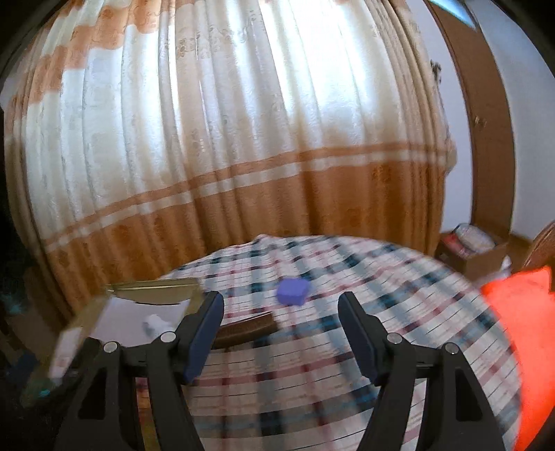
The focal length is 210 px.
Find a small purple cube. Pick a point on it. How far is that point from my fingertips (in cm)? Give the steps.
Where the fingertips would meet: at (281, 298), depth ≈ 12.9 cm
Small purple cube: at (292, 291), depth ≈ 27.5 cm
Ahead = object depth − fingertip depth = 27.5 − 12.9 = 14.6 cm
Right of the fingertips ≈ 1.6 cm
Down from the fingertips ≈ 3.3 cm
Distance = √(ahead² + right² + down²) = √(14.6² + 1.6² + 3.3²) = 15.1 cm
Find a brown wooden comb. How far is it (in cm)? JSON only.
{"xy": [248, 330], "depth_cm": 22.4}
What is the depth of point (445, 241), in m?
0.758
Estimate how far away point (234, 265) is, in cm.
39.1
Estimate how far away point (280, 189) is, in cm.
57.9
